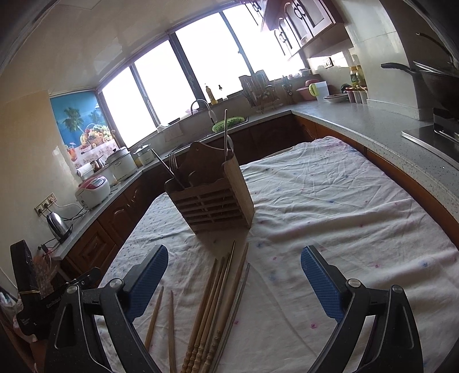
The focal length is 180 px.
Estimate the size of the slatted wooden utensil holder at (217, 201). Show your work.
Physical size ≈ 18.7 cm
Edges: (190, 147), (222, 229)
Size in the image = √((222 − 190)² + (229 − 147)²) = 88 px
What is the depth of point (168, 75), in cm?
167.3
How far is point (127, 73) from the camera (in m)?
1.614
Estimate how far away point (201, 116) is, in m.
1.720
